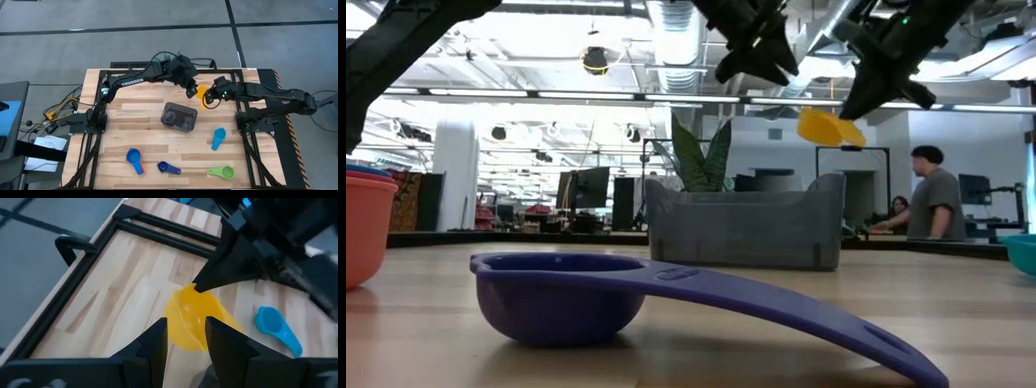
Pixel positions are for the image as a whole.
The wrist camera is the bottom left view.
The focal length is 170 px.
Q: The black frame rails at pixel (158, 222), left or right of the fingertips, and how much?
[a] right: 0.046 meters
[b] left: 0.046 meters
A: [b] left: 0.046 meters
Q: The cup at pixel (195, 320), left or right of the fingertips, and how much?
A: Right: 0.019 meters.
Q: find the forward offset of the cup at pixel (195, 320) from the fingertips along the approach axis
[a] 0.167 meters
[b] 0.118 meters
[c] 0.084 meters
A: [c] 0.084 meters
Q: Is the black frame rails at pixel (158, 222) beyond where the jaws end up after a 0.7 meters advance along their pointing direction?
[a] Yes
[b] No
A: [b] No
